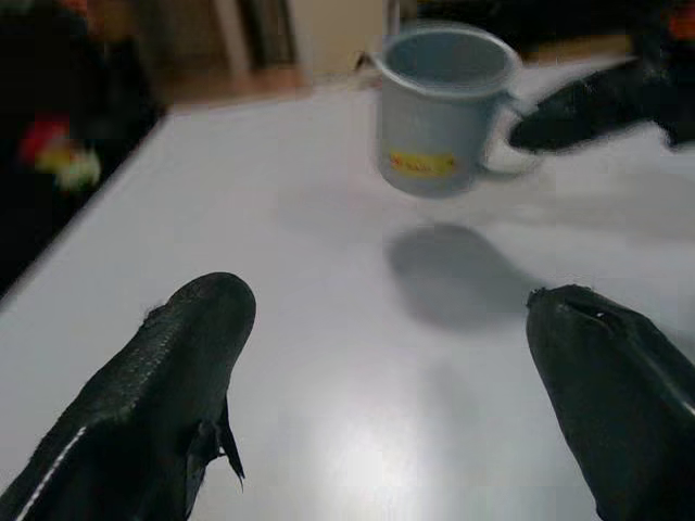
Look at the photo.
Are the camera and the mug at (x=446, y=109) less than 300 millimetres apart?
yes
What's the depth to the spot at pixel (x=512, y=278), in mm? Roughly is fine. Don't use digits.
two hundred seventy-two millimetres
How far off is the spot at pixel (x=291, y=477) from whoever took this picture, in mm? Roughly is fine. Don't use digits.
one hundred ninety-two millimetres
